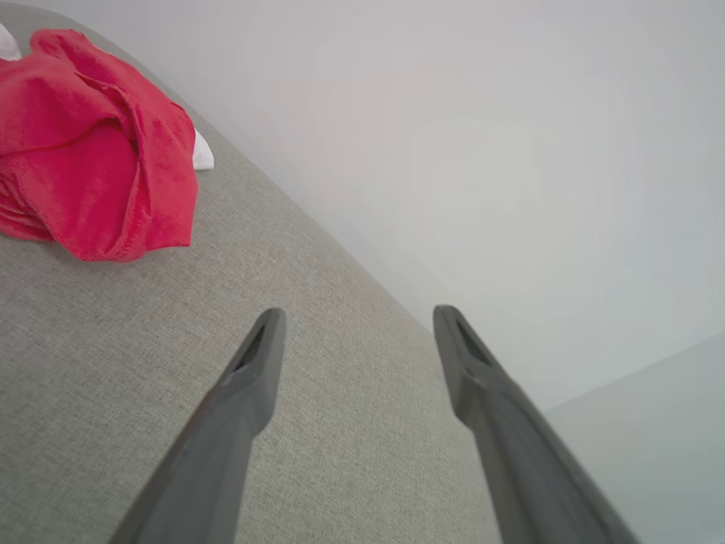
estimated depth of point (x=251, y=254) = 0.299 meters
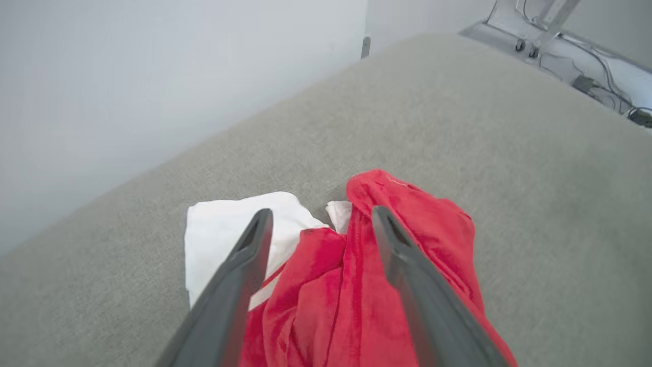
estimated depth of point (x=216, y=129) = 0.469 meters
